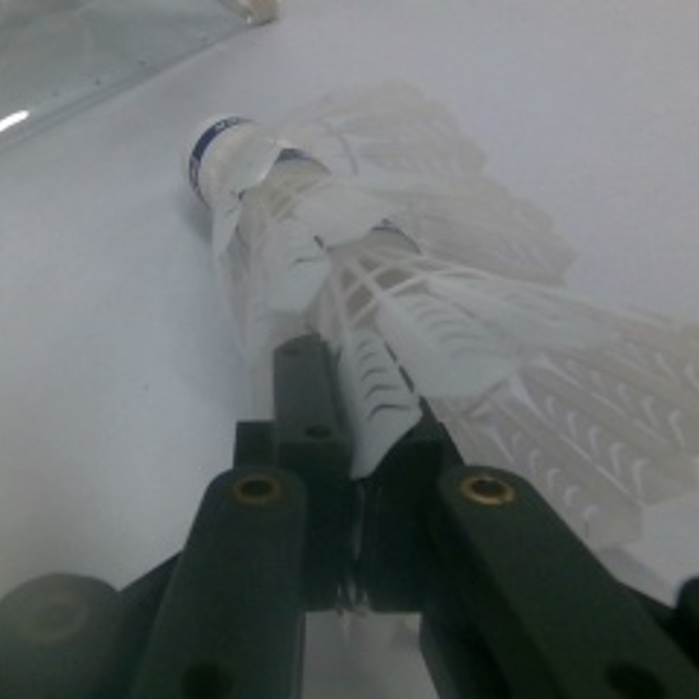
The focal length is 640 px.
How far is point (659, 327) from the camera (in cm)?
14.5
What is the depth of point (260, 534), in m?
0.06
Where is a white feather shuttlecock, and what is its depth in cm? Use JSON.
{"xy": [382, 251], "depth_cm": 11.4}
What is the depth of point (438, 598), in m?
0.07
